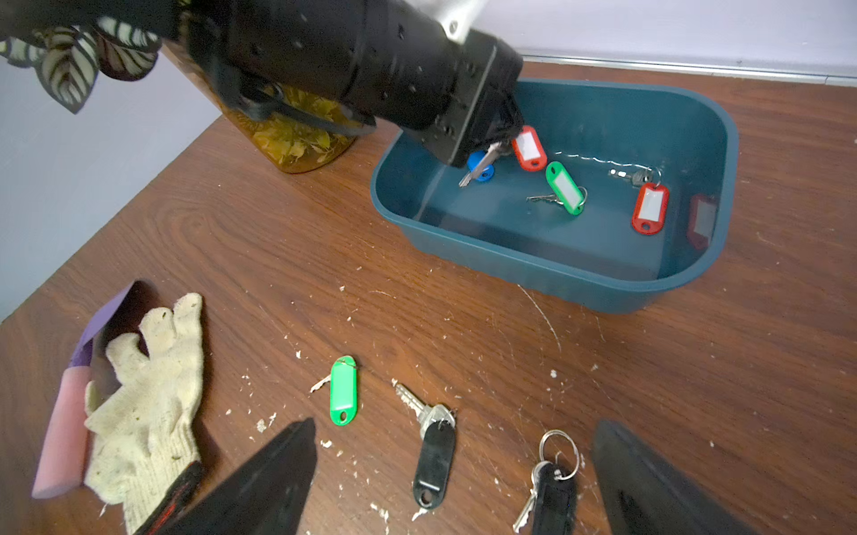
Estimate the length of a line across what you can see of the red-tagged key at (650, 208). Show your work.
True span ≈ 4.2 cm
Endpoints: (644, 234), (657, 185)
Span in the image = √((657 - 644)² + (234 - 185)²) = 51 px
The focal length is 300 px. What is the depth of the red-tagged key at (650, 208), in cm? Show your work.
Distance from the camera = focal length × true span / span in the image = 300 × 4.2 / 51 = 24.7 cm
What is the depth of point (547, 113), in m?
0.276
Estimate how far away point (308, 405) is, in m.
0.254
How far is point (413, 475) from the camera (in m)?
0.209
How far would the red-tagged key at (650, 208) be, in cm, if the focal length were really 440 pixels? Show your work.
Distance from the camera = focal length × true span / span in the image = 440 × 4.2 / 51 = 36.2 cm
